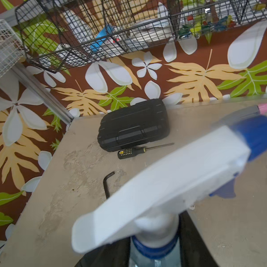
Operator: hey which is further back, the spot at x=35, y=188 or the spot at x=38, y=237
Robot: The spot at x=35, y=188
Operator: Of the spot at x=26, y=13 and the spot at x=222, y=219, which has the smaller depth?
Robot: The spot at x=222, y=219
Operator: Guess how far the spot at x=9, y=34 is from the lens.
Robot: 487 millimeters
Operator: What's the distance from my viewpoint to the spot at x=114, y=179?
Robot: 495 millimeters
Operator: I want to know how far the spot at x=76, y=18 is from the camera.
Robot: 433 millimeters
